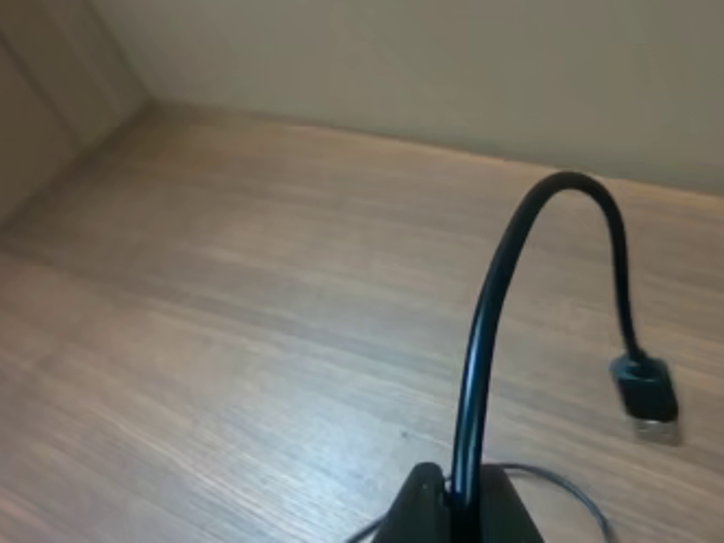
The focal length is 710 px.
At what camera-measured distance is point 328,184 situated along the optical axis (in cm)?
73.0

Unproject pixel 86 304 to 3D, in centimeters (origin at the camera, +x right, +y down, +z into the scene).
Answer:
(-26.3, 3.0, 73.2)

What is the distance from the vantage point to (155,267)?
0.734 meters

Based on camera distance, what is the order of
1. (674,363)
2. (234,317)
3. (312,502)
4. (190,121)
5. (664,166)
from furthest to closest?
(190,121) → (234,317) → (664,166) → (312,502) → (674,363)

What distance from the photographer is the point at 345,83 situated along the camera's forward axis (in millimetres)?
732

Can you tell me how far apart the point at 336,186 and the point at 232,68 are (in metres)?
0.221

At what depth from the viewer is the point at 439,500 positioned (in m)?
0.081

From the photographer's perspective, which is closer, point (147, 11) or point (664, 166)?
point (664, 166)

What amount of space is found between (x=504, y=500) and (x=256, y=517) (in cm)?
45.3

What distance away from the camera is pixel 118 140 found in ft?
3.097

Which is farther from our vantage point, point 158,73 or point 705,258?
point 158,73

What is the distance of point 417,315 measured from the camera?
0.570 meters

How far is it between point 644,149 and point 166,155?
56.1cm

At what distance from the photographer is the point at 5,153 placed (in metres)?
0.870

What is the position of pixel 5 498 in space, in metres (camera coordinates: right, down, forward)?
(-0.272, 0.175, 0.599)

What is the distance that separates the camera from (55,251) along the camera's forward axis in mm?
815

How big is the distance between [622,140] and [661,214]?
73mm

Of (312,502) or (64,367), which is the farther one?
(64,367)

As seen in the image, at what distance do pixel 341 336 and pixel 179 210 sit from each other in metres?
0.294

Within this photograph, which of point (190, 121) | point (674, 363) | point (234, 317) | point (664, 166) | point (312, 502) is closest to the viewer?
point (674, 363)

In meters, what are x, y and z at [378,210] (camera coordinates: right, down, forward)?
(0.018, -0.058, 0.673)

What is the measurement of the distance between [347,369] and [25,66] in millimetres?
571

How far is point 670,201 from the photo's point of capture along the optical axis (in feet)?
1.813
